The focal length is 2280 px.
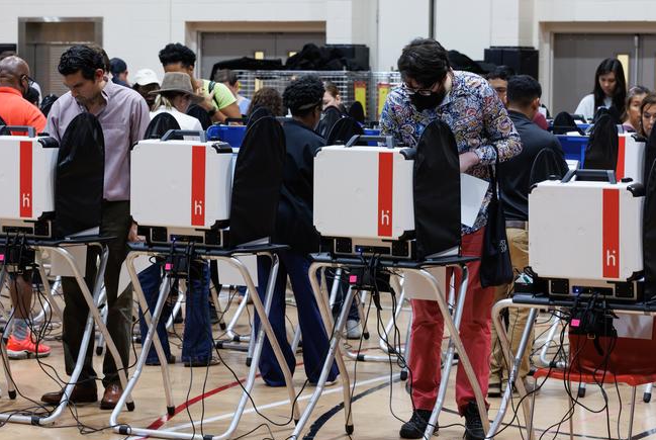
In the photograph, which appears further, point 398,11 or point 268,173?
point 398,11

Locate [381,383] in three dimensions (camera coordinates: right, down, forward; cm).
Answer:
(27, 81, 1129)

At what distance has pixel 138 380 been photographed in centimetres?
1123

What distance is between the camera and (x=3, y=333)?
405 inches

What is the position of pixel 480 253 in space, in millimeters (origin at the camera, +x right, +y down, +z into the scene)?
(591, 129, 8825)

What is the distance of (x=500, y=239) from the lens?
8832mm

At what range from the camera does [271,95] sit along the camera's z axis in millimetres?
12950

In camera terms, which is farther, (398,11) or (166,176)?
(398,11)

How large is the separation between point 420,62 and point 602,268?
1.33 metres

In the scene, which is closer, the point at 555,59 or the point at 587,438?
the point at 587,438

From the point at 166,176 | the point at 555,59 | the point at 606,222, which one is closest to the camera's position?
the point at 606,222

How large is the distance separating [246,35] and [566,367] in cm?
1870

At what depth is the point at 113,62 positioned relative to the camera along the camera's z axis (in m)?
17.9

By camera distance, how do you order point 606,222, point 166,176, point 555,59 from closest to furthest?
point 606,222
point 166,176
point 555,59

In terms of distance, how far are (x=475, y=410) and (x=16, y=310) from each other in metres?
3.63

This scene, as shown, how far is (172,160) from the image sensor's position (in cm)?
900

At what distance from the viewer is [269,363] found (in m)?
11.2

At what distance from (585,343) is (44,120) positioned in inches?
201

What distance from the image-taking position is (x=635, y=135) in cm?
1215

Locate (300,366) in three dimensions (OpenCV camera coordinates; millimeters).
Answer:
(-145, 781, 12132)

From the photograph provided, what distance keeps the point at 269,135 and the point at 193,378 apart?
8.48 feet

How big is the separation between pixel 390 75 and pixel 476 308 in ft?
48.9

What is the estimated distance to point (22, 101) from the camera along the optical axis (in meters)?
12.4
